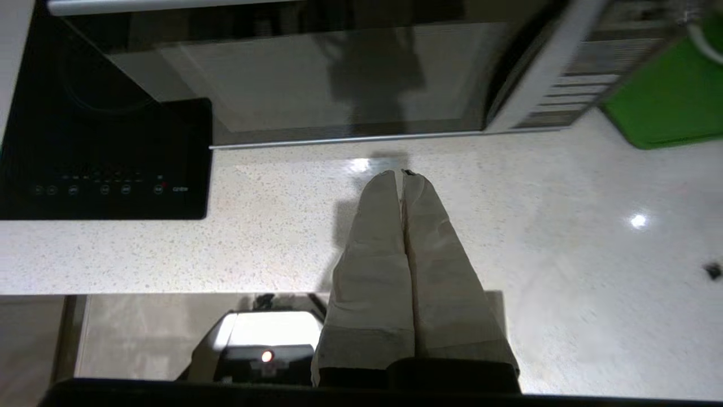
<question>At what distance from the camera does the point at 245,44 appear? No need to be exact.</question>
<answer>12 inches</answer>
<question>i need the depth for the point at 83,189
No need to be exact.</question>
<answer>21 inches</answer>
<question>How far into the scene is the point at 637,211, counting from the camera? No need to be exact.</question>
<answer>19 inches</answer>
